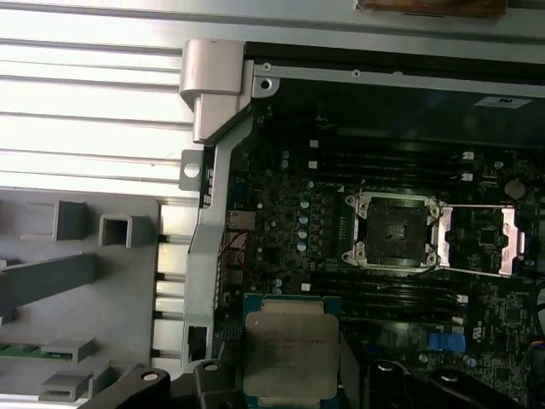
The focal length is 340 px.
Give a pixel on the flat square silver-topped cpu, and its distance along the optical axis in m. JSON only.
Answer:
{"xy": [289, 353], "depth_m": 0.151}

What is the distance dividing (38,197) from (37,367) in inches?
6.89

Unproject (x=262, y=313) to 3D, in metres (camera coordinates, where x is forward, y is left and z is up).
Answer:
(0.152, 0.004, -0.048)

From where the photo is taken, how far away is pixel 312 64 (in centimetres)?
18.7

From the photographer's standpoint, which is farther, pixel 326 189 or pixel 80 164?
pixel 80 164

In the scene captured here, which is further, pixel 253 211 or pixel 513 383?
pixel 513 383

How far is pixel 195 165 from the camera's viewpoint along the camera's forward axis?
0.200 metres

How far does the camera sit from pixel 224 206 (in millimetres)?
199

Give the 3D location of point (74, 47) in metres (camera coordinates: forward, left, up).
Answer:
(0.363, 0.213, 0.175)

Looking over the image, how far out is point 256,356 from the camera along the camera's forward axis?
0.151 metres

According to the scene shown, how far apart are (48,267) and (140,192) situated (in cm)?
11.4

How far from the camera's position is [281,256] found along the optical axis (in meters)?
0.331

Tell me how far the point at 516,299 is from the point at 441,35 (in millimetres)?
287

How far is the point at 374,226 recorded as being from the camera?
32.9 cm

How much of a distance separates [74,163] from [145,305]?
6.64 inches

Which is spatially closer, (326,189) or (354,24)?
(326,189)

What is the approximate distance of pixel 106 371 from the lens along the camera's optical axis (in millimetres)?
325

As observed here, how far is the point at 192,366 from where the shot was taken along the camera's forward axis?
0.586ft
